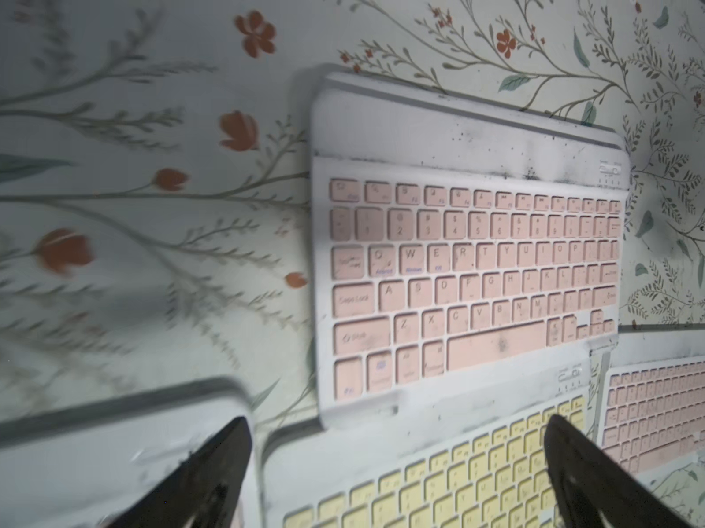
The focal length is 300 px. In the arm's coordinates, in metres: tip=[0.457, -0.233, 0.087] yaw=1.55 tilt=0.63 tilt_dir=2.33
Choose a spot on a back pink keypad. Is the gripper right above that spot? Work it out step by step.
Back pink keypad: pixel (471, 273)
Where the gripper would land: (344, 369)
Error right in the image ~ 0.080 m
Error up in the image ~ 0.041 m
Image right, in the arm's axes = (cos(yaw), sin(yaw)) = (cos(1.55), sin(1.55)) = (0.021, 1.000)
Image up, in the arm's axes = (-sin(yaw), cos(yaw)) = (-1.000, 0.021)
Move = error right * image right + error up * image up = 0.080 * (0.021, 1.000) + 0.041 * (-1.000, 0.021) = (-0.039, 0.081) m
Goal = tip + move = (0.457, -0.233) + (-0.039, 0.081) = (0.418, -0.152) m
Distance to move = sqrt((-0.039)**2 + 0.081**2) = 0.090 m
Lined up (within 0.02 m)? 0.090 >= 0.02, so no
